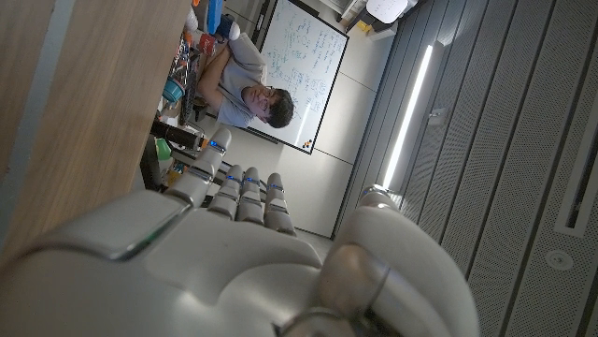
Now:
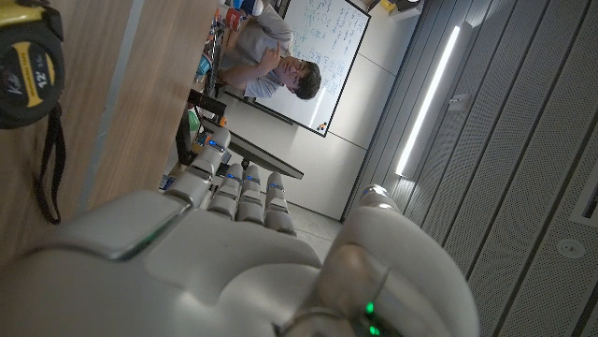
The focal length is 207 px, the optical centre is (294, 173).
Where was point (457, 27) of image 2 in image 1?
[430, 46]
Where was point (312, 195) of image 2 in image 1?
[301, 213]
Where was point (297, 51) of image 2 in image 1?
[279, 72]
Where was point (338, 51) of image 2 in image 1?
[320, 71]
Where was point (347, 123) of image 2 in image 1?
[332, 139]
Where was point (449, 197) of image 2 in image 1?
[437, 211]
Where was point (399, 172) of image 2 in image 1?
[386, 186]
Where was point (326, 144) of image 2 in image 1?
[313, 162]
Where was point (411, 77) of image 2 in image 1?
[391, 93]
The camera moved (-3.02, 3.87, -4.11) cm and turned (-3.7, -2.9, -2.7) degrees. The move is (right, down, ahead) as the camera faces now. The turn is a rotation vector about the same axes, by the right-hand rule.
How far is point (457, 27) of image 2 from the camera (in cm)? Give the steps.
Same point in image 1: (430, 46)
Lens distortion: small, but non-square pixels can throw off triangulation
Depth: about 163.0 cm
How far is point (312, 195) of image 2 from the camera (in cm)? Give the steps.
Same point in image 1: (301, 213)
Lens distortion: small
With the camera's turn undone = (301, 213) rotated by (3.7, 2.9, 2.7) degrees = (310, 200)
Disparity in y = 200 - 195 = 5 px, too small to triangulate
Depth: about 229.3 cm
